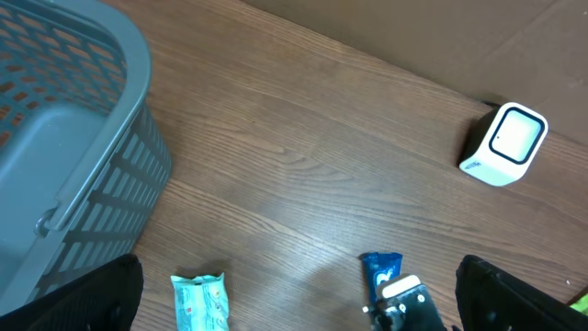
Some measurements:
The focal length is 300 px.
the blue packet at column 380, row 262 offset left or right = 0.13m to the right.
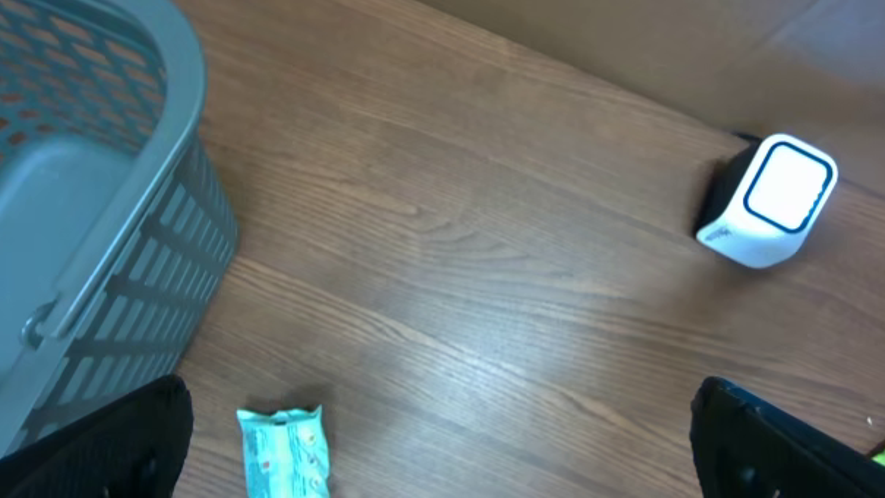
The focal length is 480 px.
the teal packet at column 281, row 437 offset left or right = 0.13m to the left.
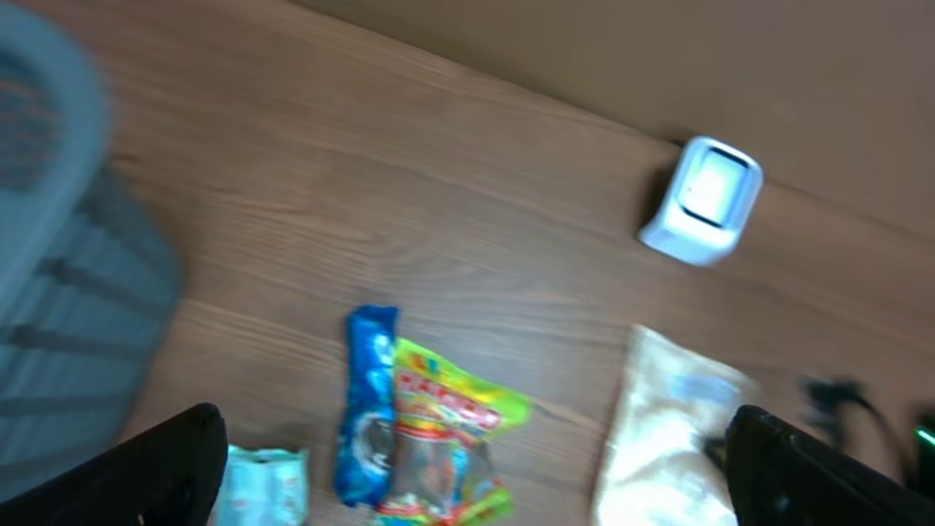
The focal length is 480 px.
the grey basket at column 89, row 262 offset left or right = 0.22m to the left.
